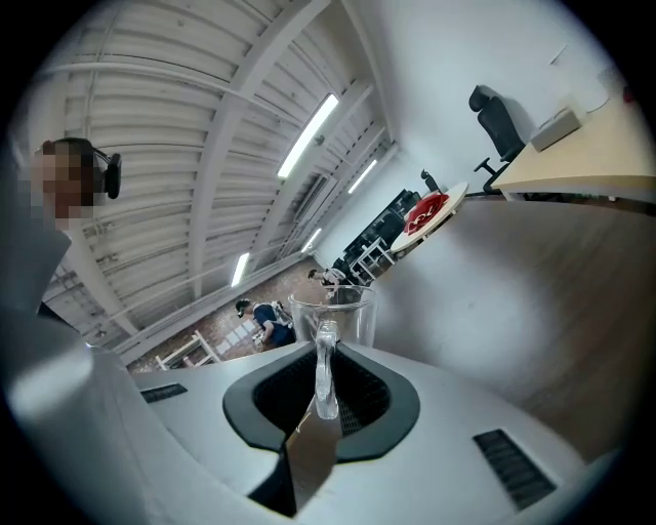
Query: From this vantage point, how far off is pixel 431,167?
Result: Pixel 431,167 sits about 3.62 m away.
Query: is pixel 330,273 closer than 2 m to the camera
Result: No
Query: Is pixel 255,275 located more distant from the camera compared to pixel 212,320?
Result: Yes
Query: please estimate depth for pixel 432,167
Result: The depth is 3.58 m.
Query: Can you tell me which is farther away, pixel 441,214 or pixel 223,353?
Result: Pixel 223,353 is deeper.
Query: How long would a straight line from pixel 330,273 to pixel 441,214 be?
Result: It comes to 2.73 m.
